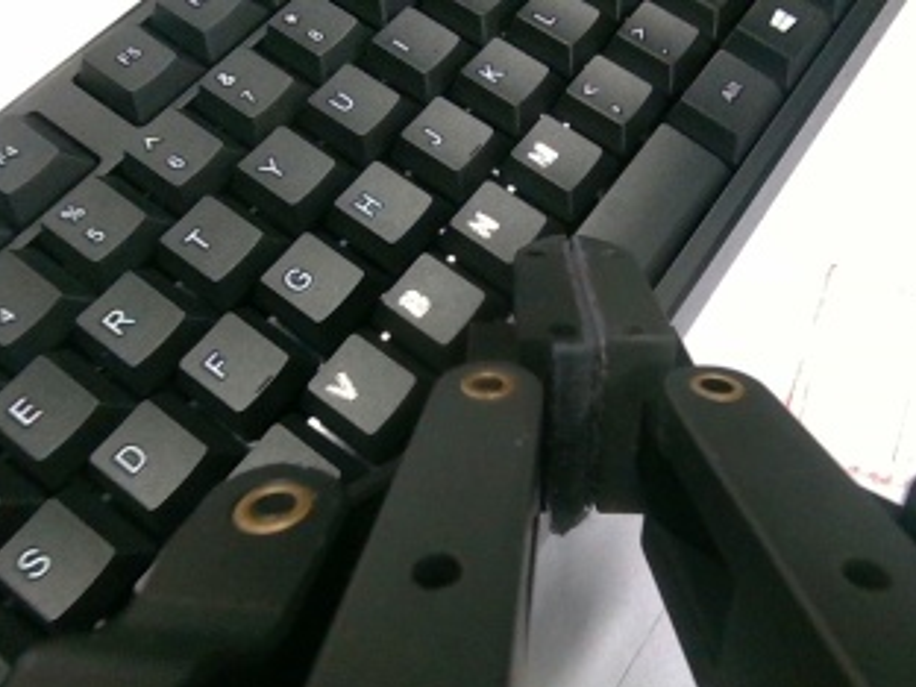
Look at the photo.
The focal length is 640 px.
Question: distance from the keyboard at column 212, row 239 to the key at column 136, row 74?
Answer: 0.041 m.

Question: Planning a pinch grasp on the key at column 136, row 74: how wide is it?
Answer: 0.019 m.

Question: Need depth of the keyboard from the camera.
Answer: 0.110 m.

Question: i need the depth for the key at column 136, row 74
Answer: 0.122 m.

